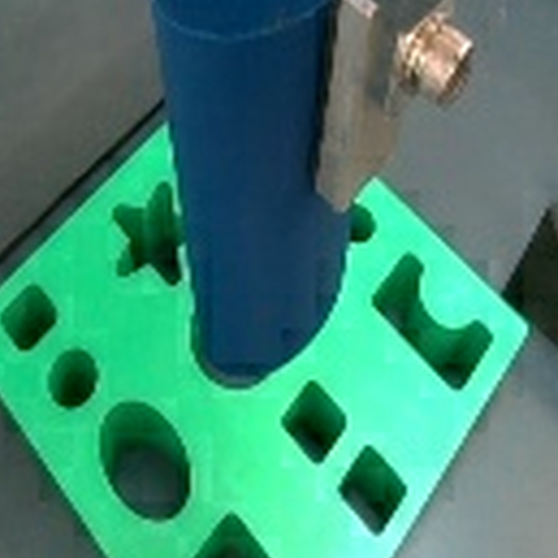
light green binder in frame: NO
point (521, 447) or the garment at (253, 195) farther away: no garment in this image
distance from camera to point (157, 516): 38 cm
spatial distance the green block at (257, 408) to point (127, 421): 7 cm
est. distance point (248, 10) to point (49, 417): 28 cm
